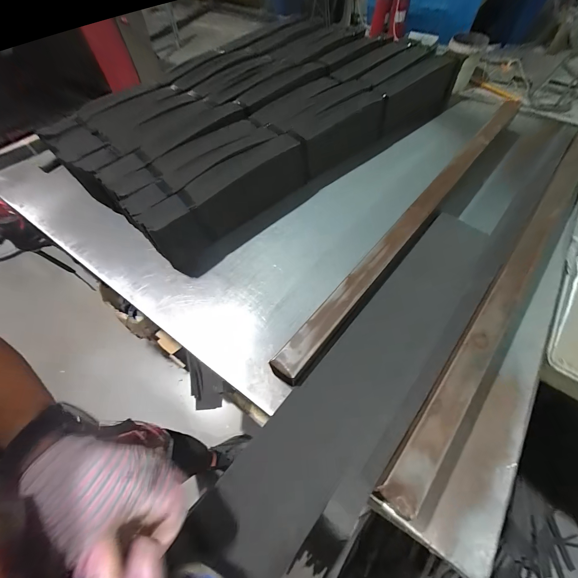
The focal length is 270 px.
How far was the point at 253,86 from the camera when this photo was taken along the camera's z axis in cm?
66.8

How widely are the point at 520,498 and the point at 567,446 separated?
0.37 metres

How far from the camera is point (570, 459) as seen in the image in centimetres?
104.6

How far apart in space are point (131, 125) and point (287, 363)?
0.60 meters

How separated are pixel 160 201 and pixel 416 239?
18.64 inches

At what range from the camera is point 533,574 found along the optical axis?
86.5 centimetres

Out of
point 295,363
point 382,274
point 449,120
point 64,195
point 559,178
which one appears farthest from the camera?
point 449,120

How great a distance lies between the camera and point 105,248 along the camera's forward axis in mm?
633

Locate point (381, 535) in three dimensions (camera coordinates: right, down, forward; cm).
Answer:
(28.4, 75.5, 83.5)

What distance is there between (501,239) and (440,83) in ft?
2.23

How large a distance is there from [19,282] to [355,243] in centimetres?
168.6

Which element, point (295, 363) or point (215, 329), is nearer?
point (295, 363)

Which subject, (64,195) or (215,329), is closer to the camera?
(215,329)

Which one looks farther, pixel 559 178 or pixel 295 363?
pixel 559 178

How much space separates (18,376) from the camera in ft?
0.93

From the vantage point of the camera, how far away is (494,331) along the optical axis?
1.274 feet

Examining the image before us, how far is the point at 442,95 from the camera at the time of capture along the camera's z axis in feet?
2.93

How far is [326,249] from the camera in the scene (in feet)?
1.89

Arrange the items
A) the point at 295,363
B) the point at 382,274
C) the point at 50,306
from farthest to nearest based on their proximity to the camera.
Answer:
the point at 50,306 → the point at 382,274 → the point at 295,363

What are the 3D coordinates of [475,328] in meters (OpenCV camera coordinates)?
(0.268, 0.057, 0.392)

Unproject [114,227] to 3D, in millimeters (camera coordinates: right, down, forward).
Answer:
(-402, -142, 629)

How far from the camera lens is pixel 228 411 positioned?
3.893ft

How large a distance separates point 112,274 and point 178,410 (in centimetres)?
83.1
